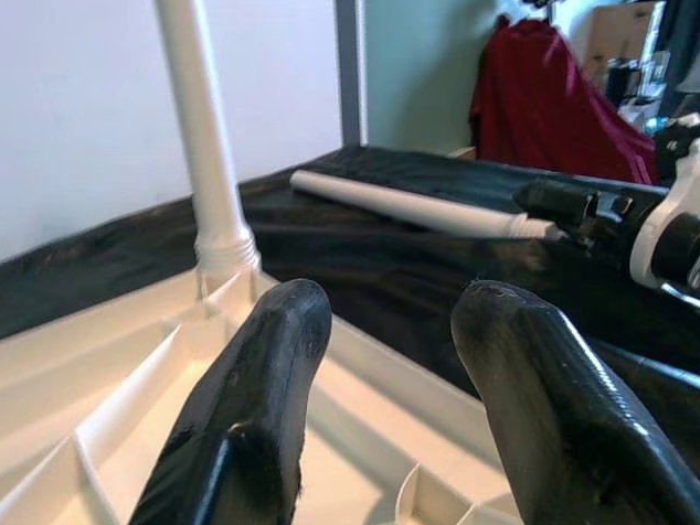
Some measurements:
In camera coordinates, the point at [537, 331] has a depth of 71 millimeters.
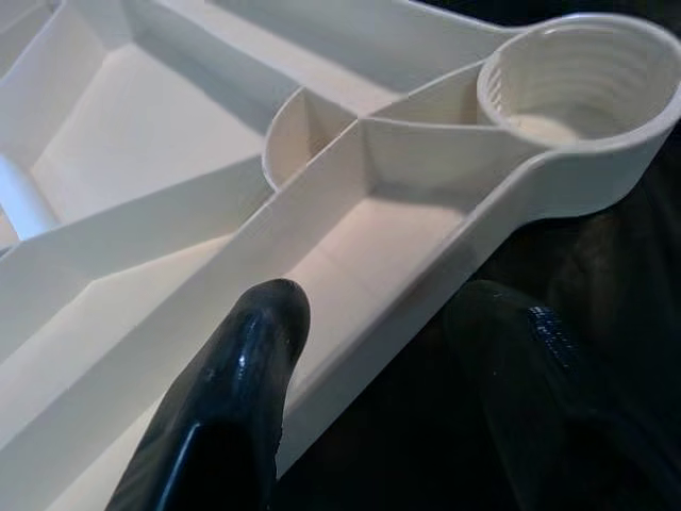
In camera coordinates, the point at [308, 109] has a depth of 150 millimeters.
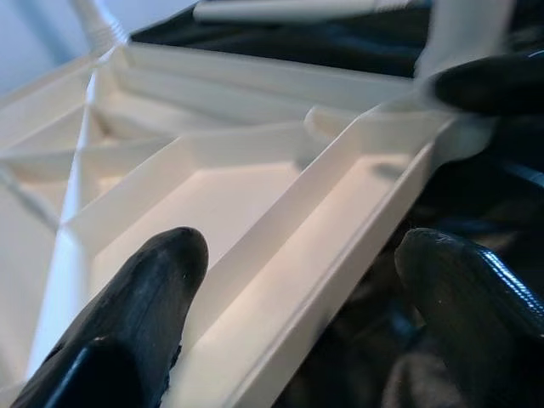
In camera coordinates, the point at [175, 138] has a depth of 230 millimeters.
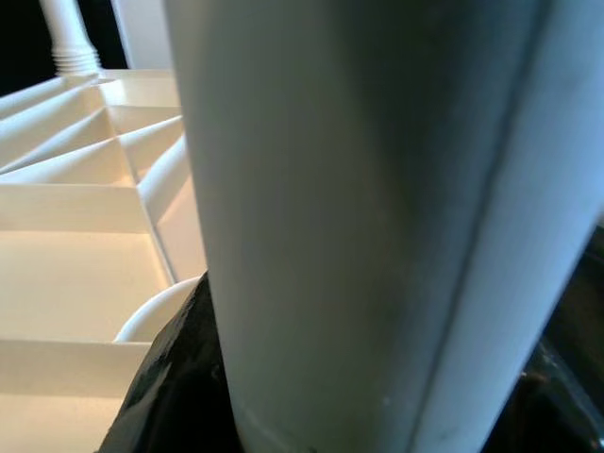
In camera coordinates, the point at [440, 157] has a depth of 43 millimeters.
